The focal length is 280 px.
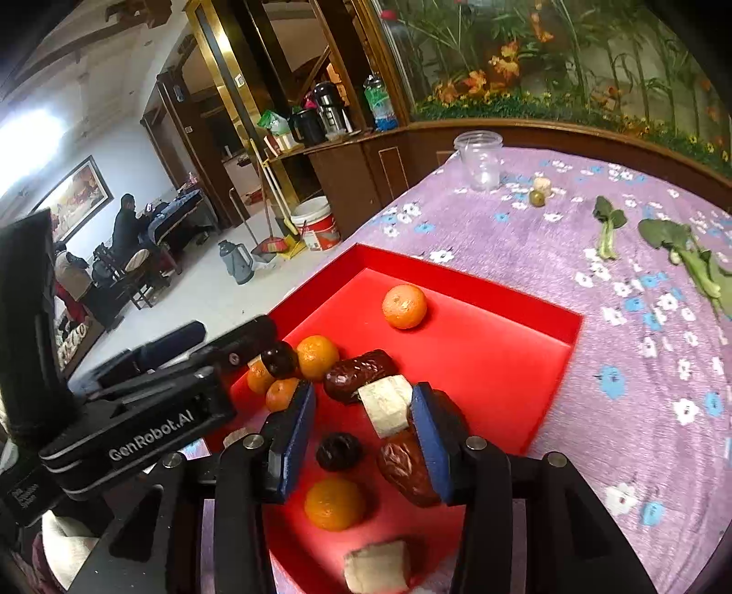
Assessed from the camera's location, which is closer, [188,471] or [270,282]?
[188,471]

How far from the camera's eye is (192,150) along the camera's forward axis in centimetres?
255.9

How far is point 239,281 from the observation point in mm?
2056

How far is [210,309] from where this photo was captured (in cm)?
198.0

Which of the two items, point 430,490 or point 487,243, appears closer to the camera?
point 430,490

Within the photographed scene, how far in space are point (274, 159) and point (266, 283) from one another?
0.896 m

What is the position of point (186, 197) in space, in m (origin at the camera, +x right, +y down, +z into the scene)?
(-2.328, -1.569, 2.969)

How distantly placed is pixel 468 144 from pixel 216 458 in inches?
17.78

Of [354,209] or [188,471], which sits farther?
[354,209]

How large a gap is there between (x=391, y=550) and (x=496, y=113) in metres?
1.404

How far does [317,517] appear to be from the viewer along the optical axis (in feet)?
0.406

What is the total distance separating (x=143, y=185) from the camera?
10.198 ft

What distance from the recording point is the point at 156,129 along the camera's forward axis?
9.257ft

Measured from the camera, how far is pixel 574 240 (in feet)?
0.803

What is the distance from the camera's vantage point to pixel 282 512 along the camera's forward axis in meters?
0.149

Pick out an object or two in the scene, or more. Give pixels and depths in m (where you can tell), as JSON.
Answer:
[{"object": "long date", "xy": [362, 373], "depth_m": 0.187}, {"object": "seated person", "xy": [126, 224]}, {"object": "clear cup", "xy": [481, 160]}, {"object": "dark plum", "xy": [340, 451], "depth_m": 0.156}, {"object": "pale slab", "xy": [387, 405], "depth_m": 0.157}, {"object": "brown date", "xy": [407, 466], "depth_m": 0.131}]

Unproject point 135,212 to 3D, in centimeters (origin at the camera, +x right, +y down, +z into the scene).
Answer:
(-264.2, -119.8, 231.1)

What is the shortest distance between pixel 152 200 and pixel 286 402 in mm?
4927
